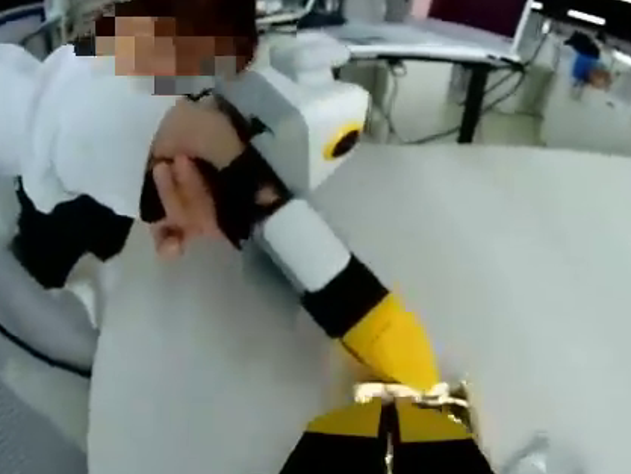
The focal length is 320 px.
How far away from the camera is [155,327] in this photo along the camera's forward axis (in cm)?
18.5

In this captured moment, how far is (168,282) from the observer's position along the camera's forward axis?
21.4 centimetres

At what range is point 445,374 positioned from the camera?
15.0 cm

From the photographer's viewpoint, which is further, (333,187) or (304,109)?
(333,187)

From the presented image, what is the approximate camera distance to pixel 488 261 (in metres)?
0.215

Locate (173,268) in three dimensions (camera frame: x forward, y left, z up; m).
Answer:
(0.224, 0.108, -0.022)

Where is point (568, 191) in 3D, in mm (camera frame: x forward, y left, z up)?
(302, -304, 62)

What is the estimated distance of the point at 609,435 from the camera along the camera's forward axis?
3.81 inches

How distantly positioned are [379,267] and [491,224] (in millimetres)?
118

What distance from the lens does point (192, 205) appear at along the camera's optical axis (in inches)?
5.81

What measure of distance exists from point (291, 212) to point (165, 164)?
0.076 m

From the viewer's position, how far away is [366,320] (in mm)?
117

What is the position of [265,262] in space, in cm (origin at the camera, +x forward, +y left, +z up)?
(22.5, 3.6, -1.8)

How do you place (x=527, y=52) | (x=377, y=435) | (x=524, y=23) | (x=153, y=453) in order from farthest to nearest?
(x=527, y=52)
(x=524, y=23)
(x=153, y=453)
(x=377, y=435)

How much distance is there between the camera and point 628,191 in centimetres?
31.8

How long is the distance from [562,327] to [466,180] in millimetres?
192

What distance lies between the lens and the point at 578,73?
1.725 m

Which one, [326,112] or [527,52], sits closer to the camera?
[326,112]

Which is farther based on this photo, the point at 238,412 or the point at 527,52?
the point at 527,52

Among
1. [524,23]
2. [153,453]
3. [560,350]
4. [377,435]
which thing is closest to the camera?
[377,435]

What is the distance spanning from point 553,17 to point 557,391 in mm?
4634

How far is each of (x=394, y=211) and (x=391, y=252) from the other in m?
0.053

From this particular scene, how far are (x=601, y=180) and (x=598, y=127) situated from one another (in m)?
2.176
